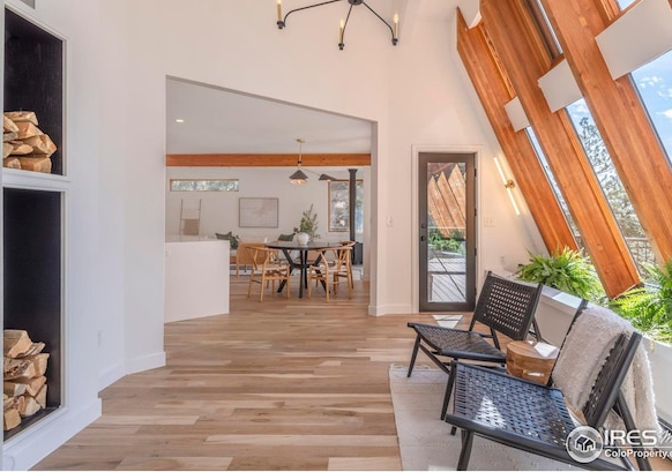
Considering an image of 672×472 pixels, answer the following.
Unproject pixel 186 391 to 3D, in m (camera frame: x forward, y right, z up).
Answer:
(2.67, -1.07, -1.11)

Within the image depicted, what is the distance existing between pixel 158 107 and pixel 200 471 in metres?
2.69

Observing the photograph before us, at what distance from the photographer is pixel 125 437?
6.89ft

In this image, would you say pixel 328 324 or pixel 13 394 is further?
pixel 328 324

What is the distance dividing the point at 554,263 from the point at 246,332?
340 cm

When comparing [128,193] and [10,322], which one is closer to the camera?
[10,322]

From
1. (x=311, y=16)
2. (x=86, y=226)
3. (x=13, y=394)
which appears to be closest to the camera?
(x=13, y=394)

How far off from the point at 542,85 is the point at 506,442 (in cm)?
290

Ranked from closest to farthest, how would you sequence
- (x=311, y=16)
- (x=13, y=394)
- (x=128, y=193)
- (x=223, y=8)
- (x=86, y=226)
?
(x=13, y=394), (x=86, y=226), (x=128, y=193), (x=223, y=8), (x=311, y=16)

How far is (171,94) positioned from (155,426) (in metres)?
4.15

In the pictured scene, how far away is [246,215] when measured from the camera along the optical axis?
10567 millimetres

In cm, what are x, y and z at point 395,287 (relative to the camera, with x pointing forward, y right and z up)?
(499, 80, -69)

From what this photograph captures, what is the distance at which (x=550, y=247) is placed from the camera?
451cm

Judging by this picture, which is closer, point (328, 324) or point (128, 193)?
point (128, 193)

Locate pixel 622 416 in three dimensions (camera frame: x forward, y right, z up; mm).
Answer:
(1567, 1210, -759)

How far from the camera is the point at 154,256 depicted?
3099mm

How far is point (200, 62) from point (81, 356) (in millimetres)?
2529

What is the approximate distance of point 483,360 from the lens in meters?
2.37

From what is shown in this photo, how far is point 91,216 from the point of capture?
2358 millimetres

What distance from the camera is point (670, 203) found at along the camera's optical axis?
2319 millimetres

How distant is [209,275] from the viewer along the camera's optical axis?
4.82m

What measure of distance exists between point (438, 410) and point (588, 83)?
7.58ft

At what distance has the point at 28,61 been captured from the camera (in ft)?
6.79
